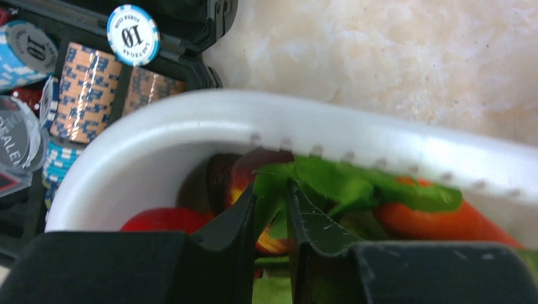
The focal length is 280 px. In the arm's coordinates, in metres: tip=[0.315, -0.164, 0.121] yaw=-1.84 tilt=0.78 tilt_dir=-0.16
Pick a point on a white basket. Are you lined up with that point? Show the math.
White basket: pixel (127, 173)
Where the gripper would land if lowered straight down: (273, 187)
Gap right in the picture ≈ -0.060 m
Gap up in the picture ≈ 0.012 m
Picture right, in the arm's axes = (cos(yaw), sin(yaw)) = (cos(-1.84), sin(-1.84)) = (-0.266, -0.964)
Picture up, in the arm's axes = (-sin(yaw), cos(yaw)) = (0.964, -0.266)
Move = gap right × picture right + gap up × picture up = -0.060 × (-0.266, -0.964) + 0.012 × (0.964, -0.266) = (0.028, 0.055) m
Goal = tip + move = (0.315, -0.164) + (0.028, 0.055) = (0.343, -0.109) m
Distance to move = √(0.028² + 0.055²) = 0.062 m
Lined up (within 0.02 m)? 0.062 ≥ 0.02, so no
